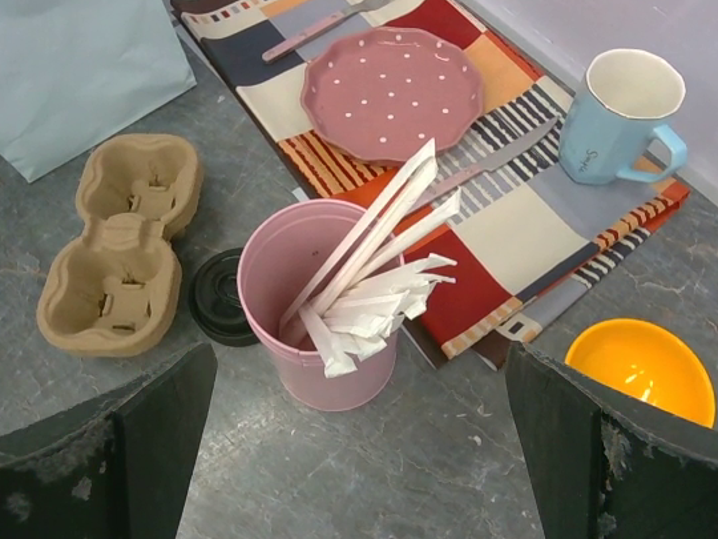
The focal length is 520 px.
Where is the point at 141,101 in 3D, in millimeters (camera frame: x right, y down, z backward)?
(-236, -182, -570)

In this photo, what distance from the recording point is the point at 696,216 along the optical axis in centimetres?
51.5

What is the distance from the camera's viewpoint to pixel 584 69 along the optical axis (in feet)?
1.980

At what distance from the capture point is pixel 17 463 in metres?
0.069

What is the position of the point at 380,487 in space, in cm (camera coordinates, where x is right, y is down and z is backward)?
(1.7, 17.3, -40.6)

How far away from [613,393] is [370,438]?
13.47 inches

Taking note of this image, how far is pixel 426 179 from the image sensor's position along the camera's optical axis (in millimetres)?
286

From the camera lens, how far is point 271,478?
0.410 meters

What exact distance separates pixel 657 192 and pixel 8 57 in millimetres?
617

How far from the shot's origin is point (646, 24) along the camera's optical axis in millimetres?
520

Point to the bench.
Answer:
(450, 495)

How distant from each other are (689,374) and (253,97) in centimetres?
50.2

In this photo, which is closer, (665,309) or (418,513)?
(418,513)

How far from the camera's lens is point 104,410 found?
95 mm

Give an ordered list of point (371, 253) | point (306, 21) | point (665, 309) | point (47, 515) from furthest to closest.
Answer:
point (306, 21)
point (665, 309)
point (371, 253)
point (47, 515)

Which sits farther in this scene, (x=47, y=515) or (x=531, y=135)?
(x=531, y=135)

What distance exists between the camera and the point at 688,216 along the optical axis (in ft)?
1.689

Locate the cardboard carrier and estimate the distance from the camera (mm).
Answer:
(122,250), 443 mm

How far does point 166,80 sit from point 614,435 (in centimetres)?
59.9
